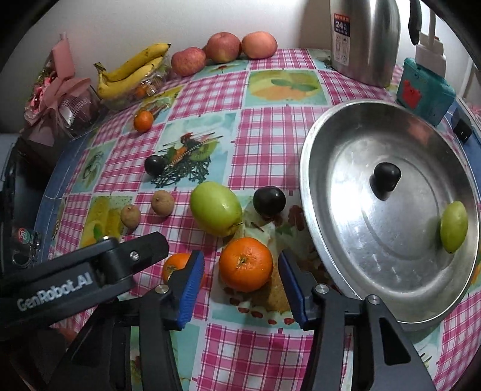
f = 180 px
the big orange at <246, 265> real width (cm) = 4
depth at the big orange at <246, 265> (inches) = 5
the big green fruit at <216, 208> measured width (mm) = 47
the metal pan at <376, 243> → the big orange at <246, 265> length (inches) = 5
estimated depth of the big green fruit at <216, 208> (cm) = 14
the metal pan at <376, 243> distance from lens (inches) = 5
